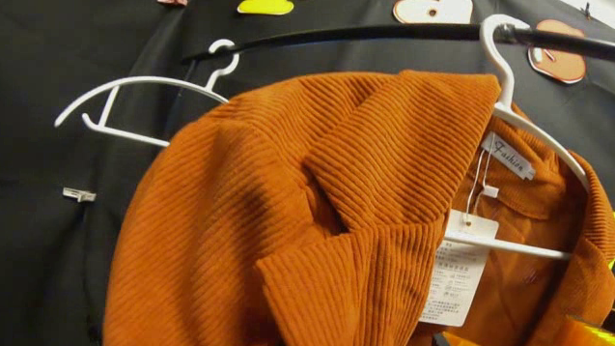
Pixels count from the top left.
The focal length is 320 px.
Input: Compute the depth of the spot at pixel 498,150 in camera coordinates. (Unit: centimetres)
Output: 18.7 centimetres.
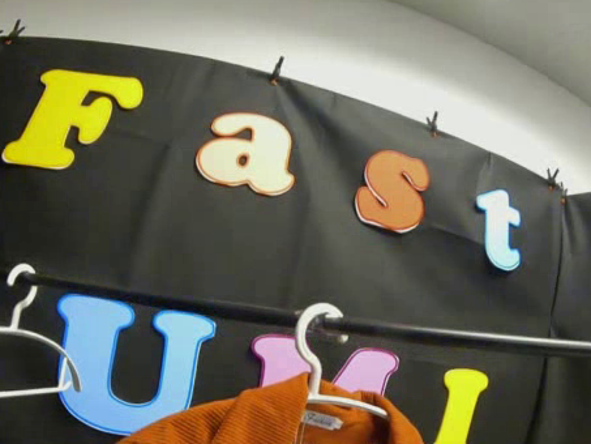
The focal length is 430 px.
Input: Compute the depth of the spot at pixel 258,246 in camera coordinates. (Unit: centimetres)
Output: 87.4 centimetres.
